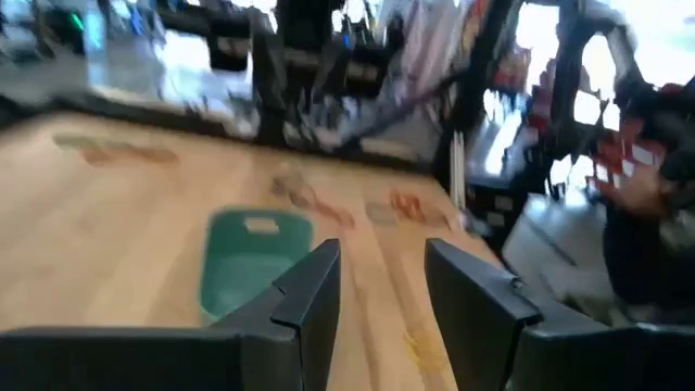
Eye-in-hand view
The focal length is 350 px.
The left/right gap between the gripper fingers and the teal basket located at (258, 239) measures 0.11 meters left.
In the gripper's forward direction, the gap from the tips to the teal basket measures 0.25 meters.
